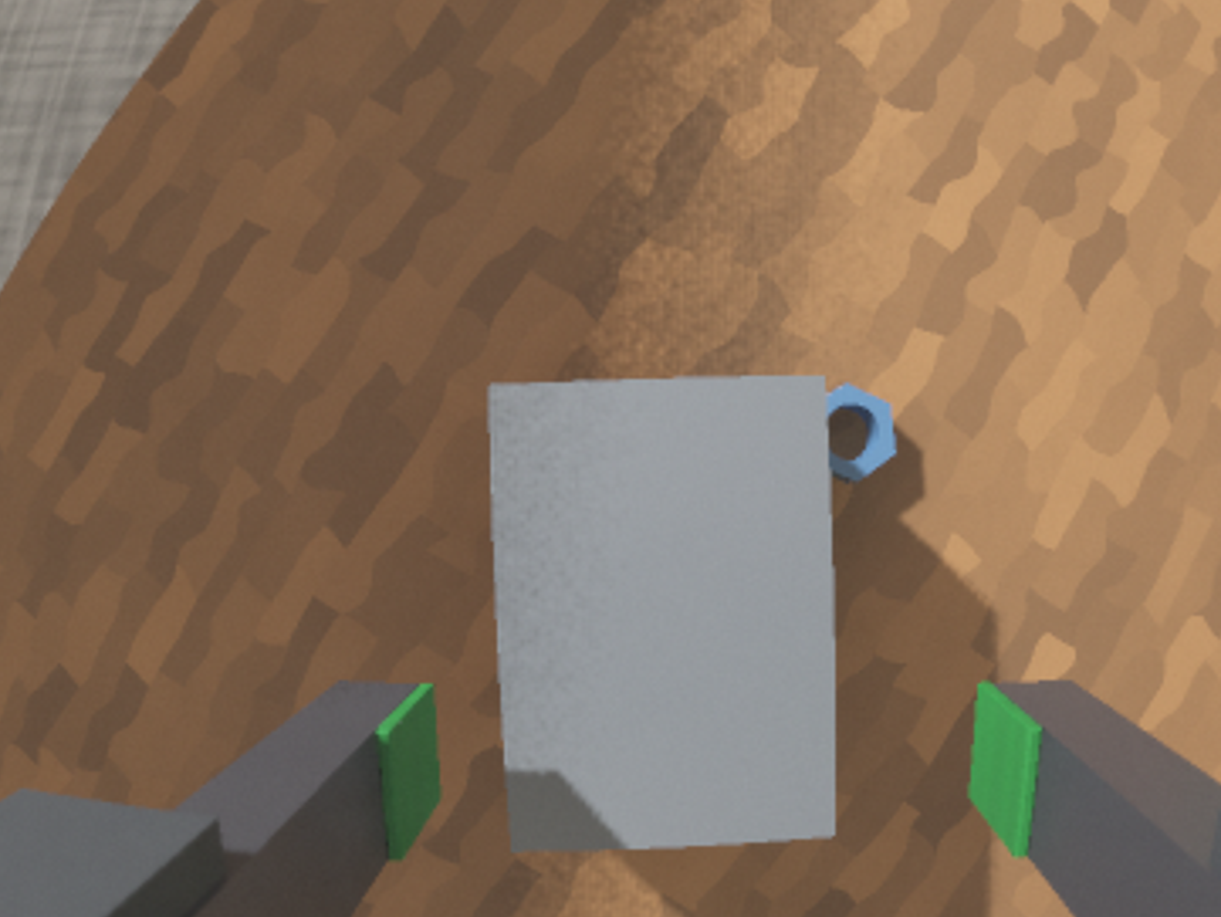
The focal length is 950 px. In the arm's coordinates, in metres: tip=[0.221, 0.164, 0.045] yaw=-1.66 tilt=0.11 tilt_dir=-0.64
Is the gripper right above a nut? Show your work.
Nut: pixel (874, 428)
Where the gripper would land: (698, 721)
Offset right in the image: about 0.043 m
Offset up in the image: about 0.056 m
Image right, in the arm's axes = (cos(yaw), sin(yaw)) = (cos(-1.66), sin(-1.66)) = (-0.089, -0.996)
Image up, in the arm's axes = (-sin(yaw), cos(yaw)) = (0.996, -0.089)
Move = offset right * image right + offset up * image up = 0.043 * (-0.089, -0.996) + 0.056 * (0.996, -0.089) = (0.052, -0.048) m
Target = tip + move = (0.221, 0.164) + (0.052, -0.048) = (0.273, 0.116) m
Length of the move = sqrt(0.052^2 + (-0.048)^2) = 0.071 m
Lined up (within 0.02 m)? 0.071 >= 0.02, so no
